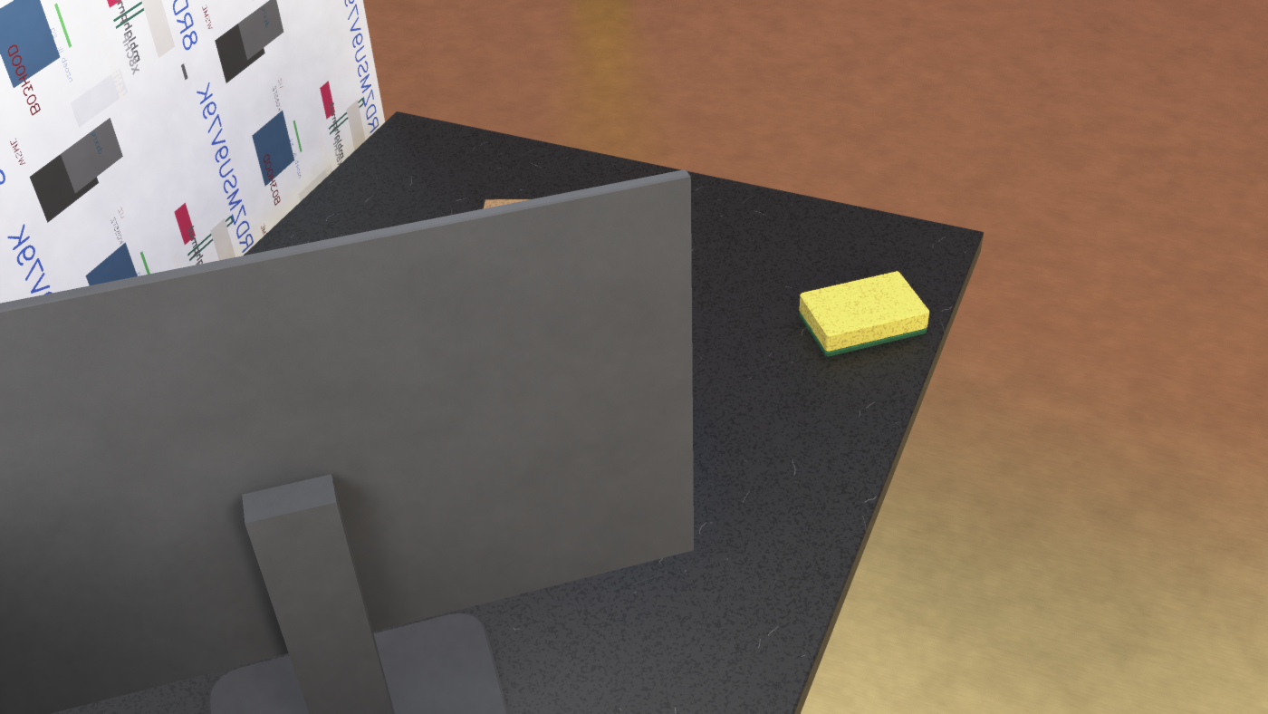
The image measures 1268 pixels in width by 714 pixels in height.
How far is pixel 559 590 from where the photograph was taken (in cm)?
110.9

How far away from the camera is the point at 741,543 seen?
1.141 meters

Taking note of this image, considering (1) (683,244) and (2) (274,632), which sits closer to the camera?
(1) (683,244)

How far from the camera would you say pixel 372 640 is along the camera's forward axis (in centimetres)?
90.0

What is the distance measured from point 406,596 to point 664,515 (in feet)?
0.621

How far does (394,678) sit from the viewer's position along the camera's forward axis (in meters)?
1.036

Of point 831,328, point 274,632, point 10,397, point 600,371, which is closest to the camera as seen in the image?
point 10,397

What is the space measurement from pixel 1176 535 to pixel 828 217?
0.855m

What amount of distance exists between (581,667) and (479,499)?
0.764 feet

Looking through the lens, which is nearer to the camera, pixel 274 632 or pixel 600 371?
pixel 600 371

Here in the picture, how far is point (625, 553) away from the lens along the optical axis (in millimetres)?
961

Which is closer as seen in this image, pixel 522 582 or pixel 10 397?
pixel 10 397

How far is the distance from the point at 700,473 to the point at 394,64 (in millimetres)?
2173

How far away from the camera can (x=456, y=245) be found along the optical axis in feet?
2.460

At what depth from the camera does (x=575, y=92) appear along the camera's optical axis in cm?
300.1

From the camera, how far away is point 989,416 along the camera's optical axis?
7.106 ft

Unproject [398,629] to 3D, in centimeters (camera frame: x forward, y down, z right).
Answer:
(107.2, 22.0, -19.0)

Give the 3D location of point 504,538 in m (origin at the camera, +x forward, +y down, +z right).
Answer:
(0.914, 0.125, -0.089)

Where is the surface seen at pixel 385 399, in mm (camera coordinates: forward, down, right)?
(805, 26, -151)

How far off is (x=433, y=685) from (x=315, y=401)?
13.06 inches

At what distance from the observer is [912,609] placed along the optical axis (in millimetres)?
1877

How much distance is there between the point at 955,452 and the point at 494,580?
131.7cm

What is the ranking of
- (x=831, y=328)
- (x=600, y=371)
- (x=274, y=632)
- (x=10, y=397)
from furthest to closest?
1. (x=831, y=328)
2. (x=274, y=632)
3. (x=600, y=371)
4. (x=10, y=397)
